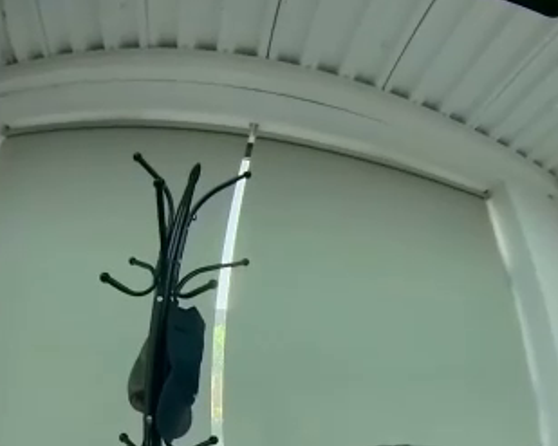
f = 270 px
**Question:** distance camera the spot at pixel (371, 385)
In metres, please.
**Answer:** Estimated at 0.920 m.

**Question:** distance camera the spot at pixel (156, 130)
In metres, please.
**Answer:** Estimated at 1.677 m.

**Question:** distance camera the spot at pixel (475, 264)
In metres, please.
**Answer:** Estimated at 1.329 m.

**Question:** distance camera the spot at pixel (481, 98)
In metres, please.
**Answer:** Estimated at 1.487 m.

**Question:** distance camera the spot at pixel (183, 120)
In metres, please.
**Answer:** Estimated at 1.682 m.

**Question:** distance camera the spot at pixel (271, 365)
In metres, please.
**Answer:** Estimated at 0.972 m.

